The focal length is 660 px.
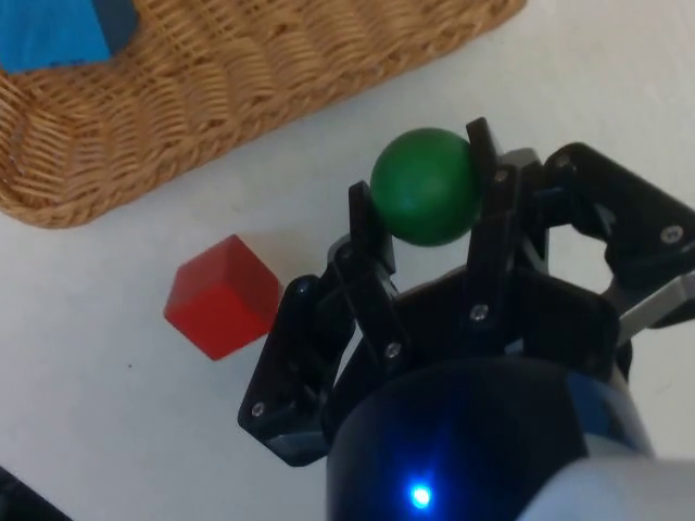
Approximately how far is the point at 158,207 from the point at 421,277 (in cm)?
17.6

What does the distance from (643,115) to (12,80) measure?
1.122ft

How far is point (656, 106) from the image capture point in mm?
369

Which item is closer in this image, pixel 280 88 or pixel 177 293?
pixel 280 88

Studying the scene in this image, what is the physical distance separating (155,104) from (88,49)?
0.204ft

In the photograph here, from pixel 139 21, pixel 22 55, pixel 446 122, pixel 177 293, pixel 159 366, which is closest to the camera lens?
pixel 22 55

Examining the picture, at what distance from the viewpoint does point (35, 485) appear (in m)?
0.594

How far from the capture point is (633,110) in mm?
370

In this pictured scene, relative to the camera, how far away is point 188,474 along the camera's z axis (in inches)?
22.86

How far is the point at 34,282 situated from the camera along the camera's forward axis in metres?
0.451

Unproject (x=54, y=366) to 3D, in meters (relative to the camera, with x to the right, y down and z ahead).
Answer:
(-0.221, 0.071, 0.500)

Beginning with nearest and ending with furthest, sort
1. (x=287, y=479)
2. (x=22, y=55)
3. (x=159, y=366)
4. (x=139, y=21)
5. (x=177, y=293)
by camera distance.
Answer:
(x=22, y=55) → (x=139, y=21) → (x=177, y=293) → (x=159, y=366) → (x=287, y=479)

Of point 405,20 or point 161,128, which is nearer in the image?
point 405,20

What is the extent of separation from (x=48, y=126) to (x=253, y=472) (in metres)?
0.342

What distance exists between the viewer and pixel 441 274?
440 mm

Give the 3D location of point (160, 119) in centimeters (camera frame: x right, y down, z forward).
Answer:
(-9.7, -7.8, 33.9)

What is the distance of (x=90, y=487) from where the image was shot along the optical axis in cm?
59.5

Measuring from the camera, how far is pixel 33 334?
48.1 centimetres

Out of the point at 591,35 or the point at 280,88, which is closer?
the point at 280,88

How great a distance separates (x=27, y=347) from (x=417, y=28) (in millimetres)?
369

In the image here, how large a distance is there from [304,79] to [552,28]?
0.445 ft

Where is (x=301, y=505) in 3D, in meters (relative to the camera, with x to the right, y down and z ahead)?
(-0.044, 0.212, 0.605)

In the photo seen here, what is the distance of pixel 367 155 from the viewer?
389 millimetres
